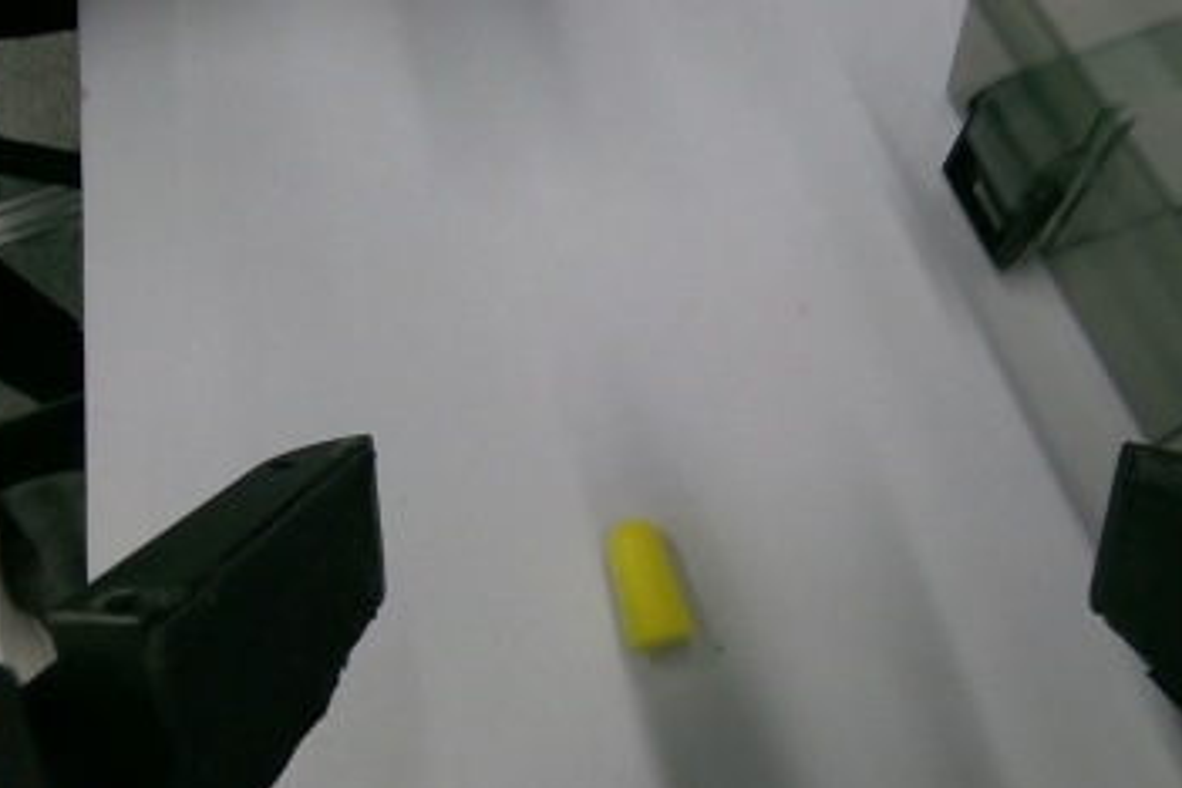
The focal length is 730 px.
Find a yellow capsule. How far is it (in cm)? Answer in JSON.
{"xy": [651, 587], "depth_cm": 13.5}
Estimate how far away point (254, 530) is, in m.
0.066
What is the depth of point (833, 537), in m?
0.144
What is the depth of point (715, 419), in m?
0.156
